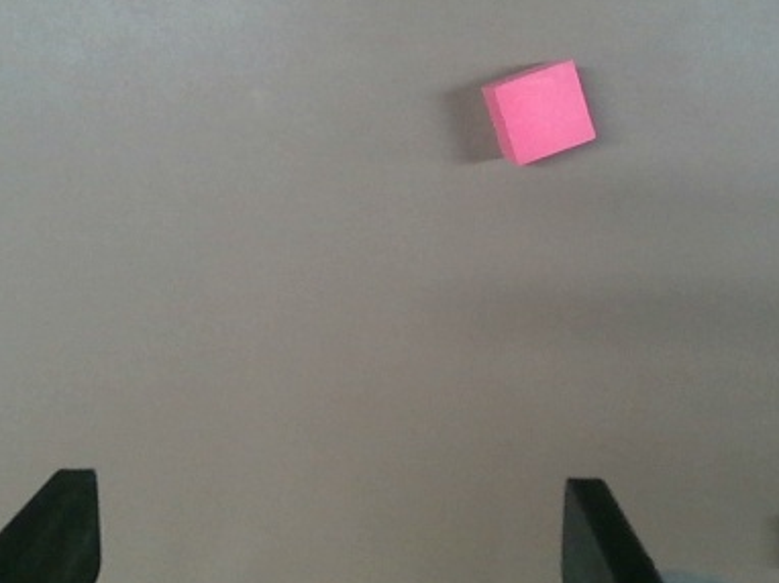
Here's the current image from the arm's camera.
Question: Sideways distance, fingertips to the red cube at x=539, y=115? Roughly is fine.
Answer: 12 centimetres to the right.

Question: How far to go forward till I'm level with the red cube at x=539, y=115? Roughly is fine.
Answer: Approximately 41 centimetres.

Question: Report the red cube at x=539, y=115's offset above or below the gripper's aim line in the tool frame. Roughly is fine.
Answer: 10 centimetres up.

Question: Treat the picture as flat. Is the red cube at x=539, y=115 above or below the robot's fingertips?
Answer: Above.

